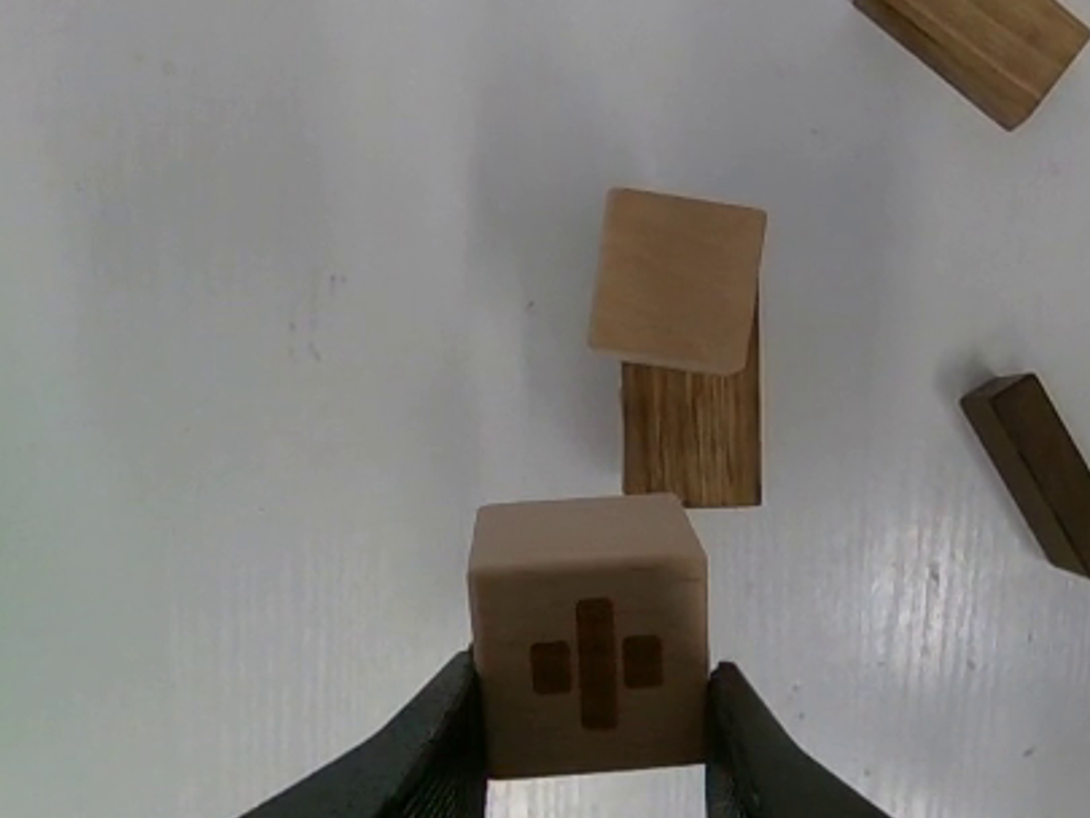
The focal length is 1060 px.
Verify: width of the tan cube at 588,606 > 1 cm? Yes.
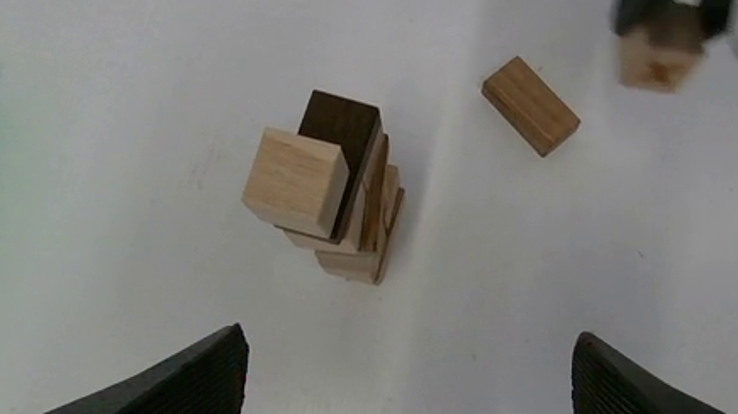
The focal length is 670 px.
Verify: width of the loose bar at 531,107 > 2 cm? Yes.
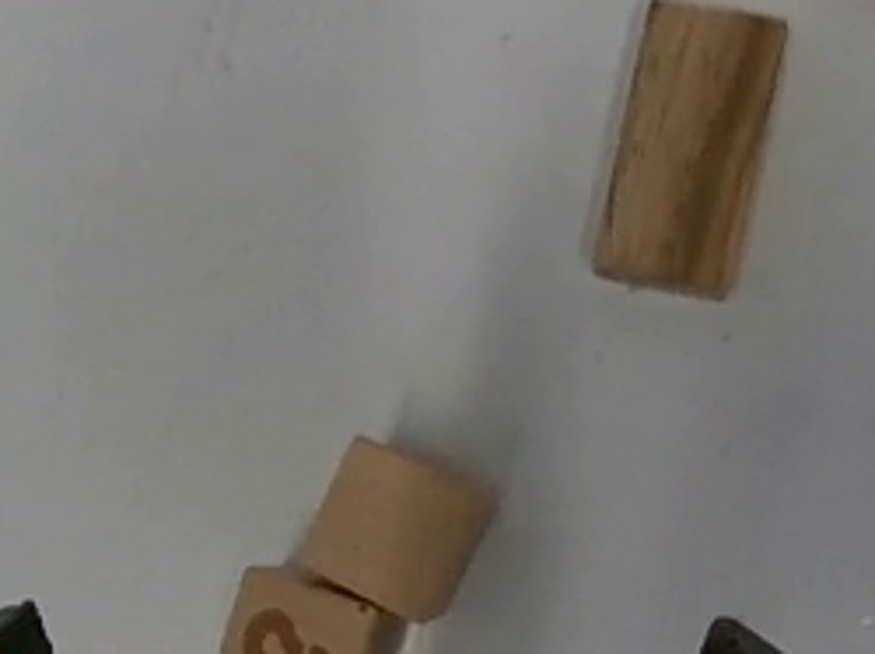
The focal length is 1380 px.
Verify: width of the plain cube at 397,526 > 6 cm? No.
